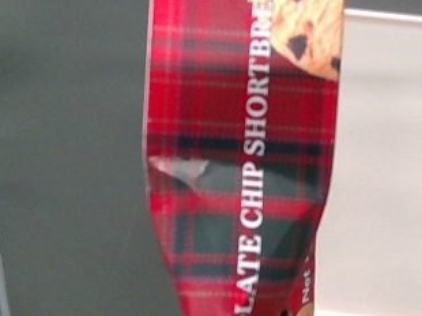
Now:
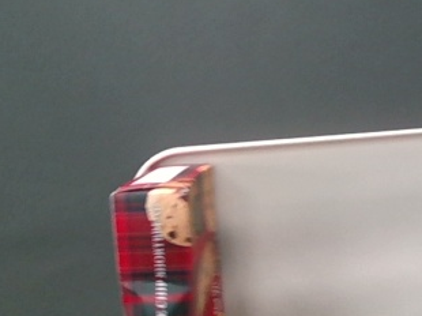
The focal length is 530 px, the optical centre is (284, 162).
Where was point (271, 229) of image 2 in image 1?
hidden
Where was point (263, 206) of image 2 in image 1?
hidden
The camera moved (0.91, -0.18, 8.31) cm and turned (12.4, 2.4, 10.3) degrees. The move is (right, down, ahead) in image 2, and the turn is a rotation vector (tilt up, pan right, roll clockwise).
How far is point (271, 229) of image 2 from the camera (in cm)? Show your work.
Match in image 1: hidden, so can't triangulate
Estimated depth ≈ 32.2 cm
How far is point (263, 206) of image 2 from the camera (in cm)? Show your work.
Match in image 1: hidden, so can't triangulate
Estimated depth ≈ 32.0 cm
